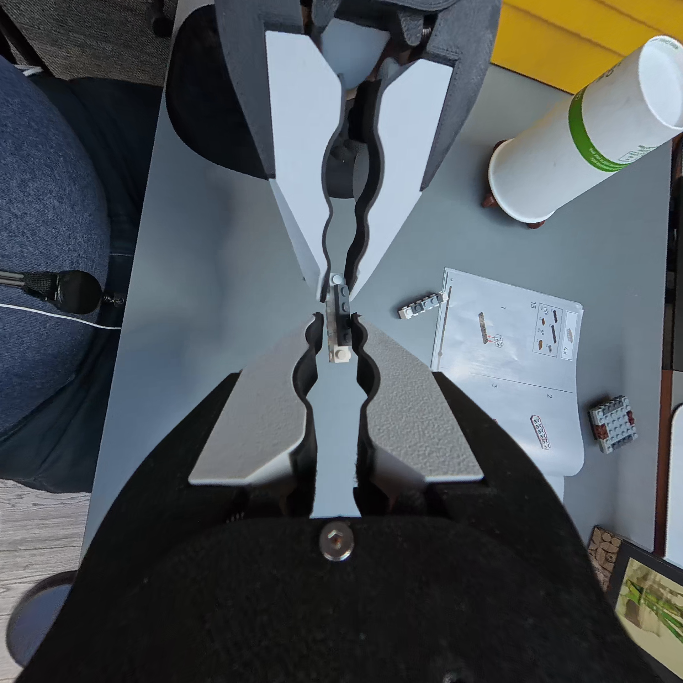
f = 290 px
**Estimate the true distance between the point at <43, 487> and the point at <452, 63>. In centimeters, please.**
48.0

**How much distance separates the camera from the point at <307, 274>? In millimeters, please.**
146

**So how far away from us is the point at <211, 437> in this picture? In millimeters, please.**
73

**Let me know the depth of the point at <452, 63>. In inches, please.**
4.0

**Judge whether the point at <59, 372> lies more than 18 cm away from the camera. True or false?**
true

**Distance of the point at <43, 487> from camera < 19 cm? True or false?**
false

